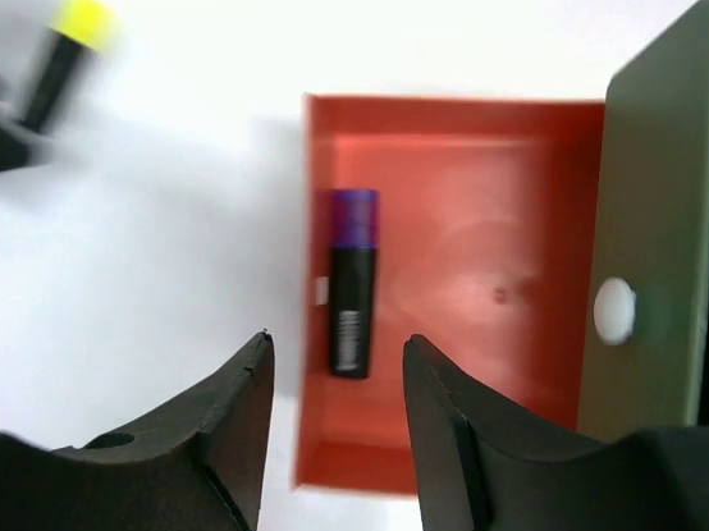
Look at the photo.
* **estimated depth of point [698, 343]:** 135 millimetres
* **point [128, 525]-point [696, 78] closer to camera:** point [128, 525]
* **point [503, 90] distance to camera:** 354 millimetres
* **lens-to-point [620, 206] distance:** 183 millimetres
